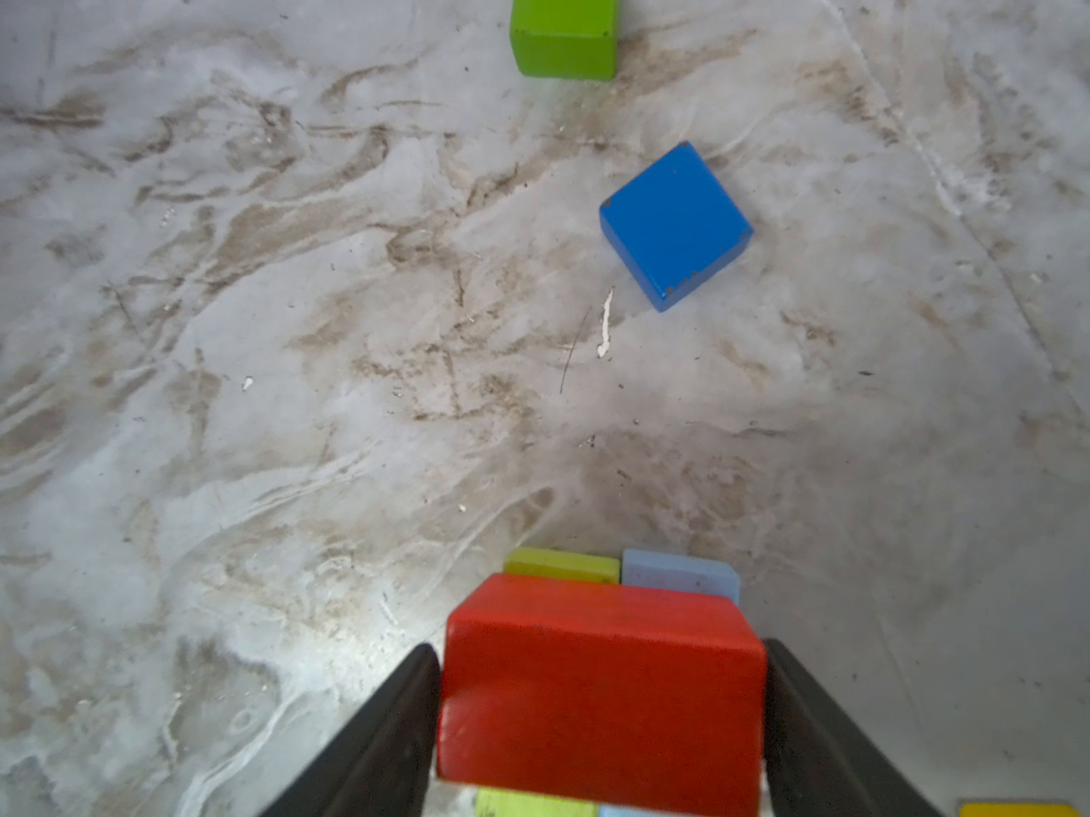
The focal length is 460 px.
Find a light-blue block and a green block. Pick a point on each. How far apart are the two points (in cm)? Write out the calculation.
Light-blue block: pixel (683, 574), depth: about 11.5 cm
Green block: pixel (562, 566), depth: about 11.7 cm
Offset in the image plane: about 3.1 cm
Depth offset = 11.7 - 11.5 = 0.2 cm
Straight-line distance = sqrt(offset in the image plane^2 + depth offset^2) = sqrt(3.1^2 + 0.2^2) = 3.1 cm
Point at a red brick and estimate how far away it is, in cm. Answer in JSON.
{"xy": [601, 707], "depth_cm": 8.3}
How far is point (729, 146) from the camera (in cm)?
13.6
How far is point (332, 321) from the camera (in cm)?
14.1
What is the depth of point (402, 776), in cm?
7.7
